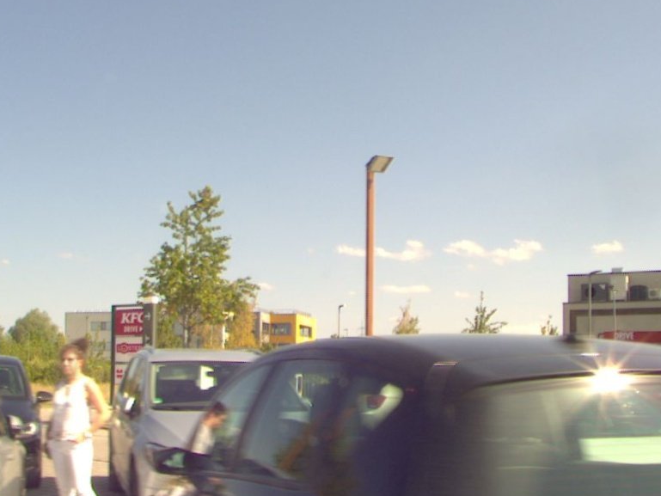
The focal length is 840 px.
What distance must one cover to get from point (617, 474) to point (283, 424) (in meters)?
1.38

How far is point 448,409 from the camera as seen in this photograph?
2126mm

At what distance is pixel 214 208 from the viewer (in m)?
23.1

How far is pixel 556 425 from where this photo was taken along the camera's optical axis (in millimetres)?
2002

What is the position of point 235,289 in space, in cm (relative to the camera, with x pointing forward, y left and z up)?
(2259, 259, -106)

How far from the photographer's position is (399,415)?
7.16 feet

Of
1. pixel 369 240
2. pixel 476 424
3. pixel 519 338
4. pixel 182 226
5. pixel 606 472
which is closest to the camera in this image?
pixel 476 424

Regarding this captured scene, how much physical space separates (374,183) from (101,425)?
1357 cm

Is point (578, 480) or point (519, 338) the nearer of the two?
point (519, 338)

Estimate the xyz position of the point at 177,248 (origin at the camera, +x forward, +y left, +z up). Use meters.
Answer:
(21.96, 4.04, 0.00)

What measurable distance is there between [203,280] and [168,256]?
164 centimetres

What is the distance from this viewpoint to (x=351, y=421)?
8.29 ft

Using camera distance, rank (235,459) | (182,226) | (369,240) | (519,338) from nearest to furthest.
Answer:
(519,338) → (235,459) → (369,240) → (182,226)

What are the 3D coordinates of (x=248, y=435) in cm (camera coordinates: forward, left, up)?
(312, 31, -68)

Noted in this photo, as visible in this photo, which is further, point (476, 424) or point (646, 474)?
point (646, 474)

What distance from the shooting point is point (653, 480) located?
10.3 feet

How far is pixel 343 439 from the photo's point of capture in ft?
7.96

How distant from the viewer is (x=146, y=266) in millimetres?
21947

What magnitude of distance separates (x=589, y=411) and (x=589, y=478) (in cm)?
162

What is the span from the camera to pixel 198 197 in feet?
75.7

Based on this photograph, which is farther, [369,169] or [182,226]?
[182,226]

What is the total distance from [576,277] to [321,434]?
7233cm

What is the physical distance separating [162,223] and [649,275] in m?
55.8
